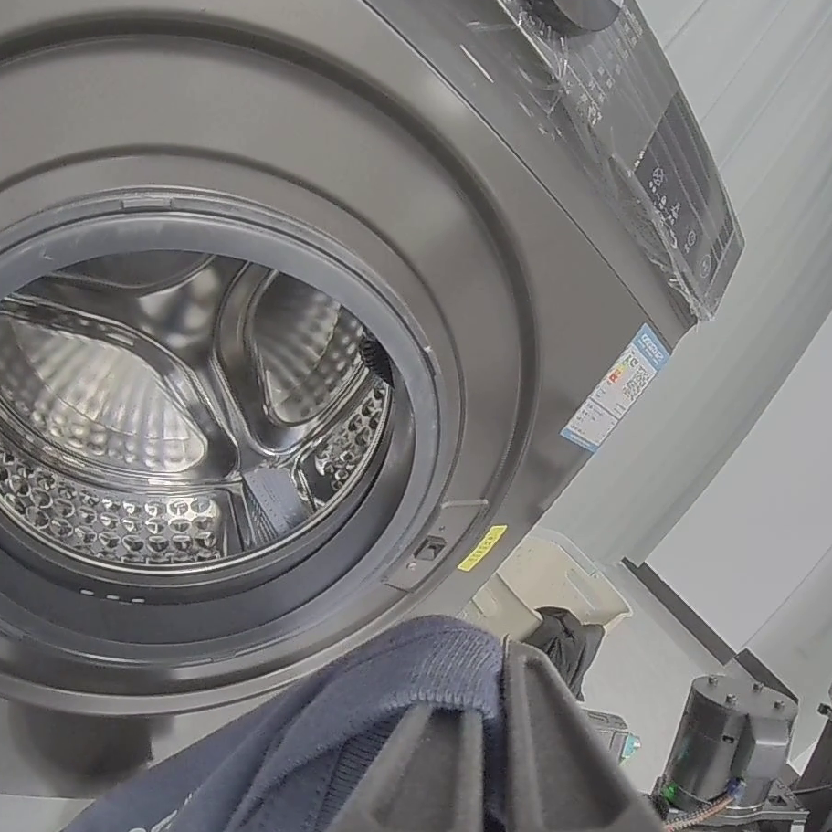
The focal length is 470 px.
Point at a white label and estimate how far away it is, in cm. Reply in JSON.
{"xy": [639, 364], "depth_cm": 38.2}
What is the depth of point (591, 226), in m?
0.273
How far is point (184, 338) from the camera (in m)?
0.450
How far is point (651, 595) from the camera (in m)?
2.287
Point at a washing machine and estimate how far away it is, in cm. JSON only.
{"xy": [261, 204], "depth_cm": 18.2}
